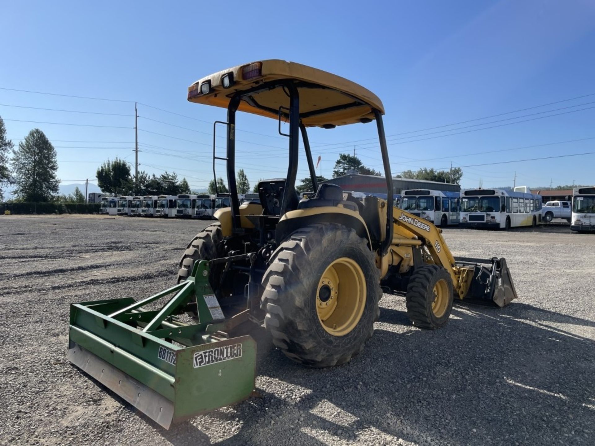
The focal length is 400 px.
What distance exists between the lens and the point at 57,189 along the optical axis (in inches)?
2704

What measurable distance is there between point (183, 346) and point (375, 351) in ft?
6.75

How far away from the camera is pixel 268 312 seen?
129 inches

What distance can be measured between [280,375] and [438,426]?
1399mm

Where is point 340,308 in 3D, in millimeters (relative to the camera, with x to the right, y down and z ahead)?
(444, 877, 4109)

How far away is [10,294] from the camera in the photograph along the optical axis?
6.75 meters

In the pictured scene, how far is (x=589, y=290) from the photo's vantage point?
788cm

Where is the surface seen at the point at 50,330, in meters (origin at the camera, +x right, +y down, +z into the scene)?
(-3.01, 1.31, 4.86)

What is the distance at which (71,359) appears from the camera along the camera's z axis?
12.2 ft

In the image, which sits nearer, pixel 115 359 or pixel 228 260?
pixel 115 359

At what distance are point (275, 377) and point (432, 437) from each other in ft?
4.67

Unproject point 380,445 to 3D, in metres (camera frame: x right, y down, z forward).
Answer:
(0.55, 1.49, 2.68)

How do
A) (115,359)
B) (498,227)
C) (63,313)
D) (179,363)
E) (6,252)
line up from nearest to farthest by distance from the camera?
(179,363), (115,359), (63,313), (6,252), (498,227)

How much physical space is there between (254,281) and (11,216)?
51.3 m

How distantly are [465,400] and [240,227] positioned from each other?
2.88m

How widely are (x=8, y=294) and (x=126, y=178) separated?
6712 centimetres

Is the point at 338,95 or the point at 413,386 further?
the point at 338,95

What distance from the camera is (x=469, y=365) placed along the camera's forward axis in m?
4.05

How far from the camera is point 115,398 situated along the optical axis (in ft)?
10.5

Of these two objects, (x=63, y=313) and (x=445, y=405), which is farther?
(x=63, y=313)

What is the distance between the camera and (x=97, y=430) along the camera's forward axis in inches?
108

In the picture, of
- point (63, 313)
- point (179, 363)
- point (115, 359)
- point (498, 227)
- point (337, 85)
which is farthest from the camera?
point (498, 227)

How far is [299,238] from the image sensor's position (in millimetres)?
3498
